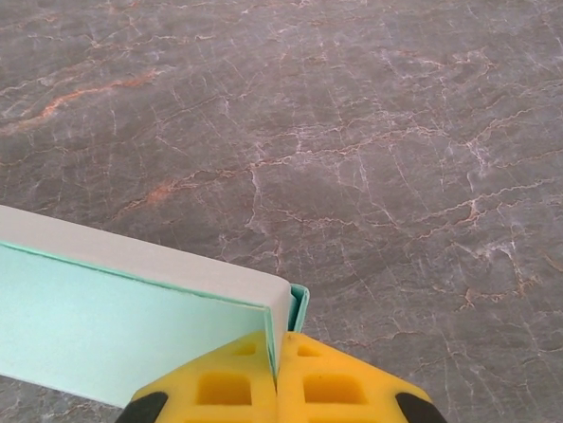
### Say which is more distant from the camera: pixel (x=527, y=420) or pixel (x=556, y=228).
Pixel (x=556, y=228), it's more distant.

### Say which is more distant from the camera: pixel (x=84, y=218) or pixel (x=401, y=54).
Pixel (x=401, y=54), it's more distant.

